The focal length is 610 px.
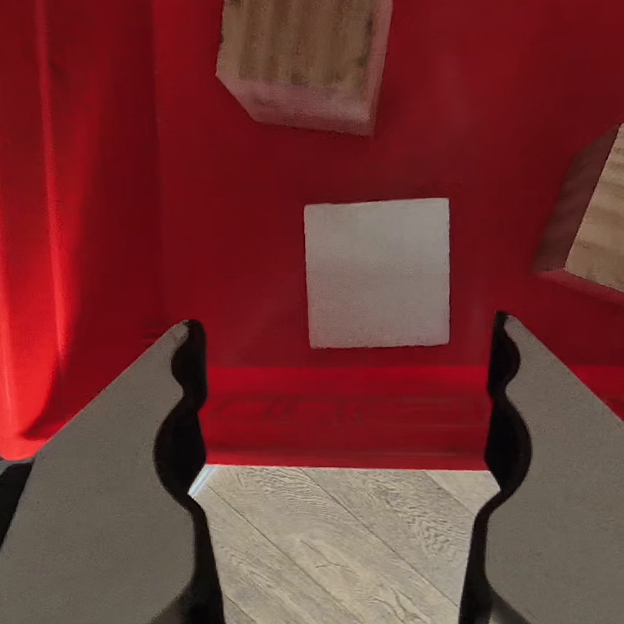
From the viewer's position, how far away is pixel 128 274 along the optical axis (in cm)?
24.7

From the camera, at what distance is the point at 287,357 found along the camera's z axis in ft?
0.862

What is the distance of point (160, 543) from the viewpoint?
7.6cm

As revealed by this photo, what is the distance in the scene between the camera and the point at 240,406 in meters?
0.206

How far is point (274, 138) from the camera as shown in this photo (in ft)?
0.868

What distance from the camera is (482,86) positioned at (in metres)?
0.251

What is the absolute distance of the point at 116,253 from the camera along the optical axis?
239 mm

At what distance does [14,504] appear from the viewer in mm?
84

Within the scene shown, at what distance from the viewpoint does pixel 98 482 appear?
0.088 meters
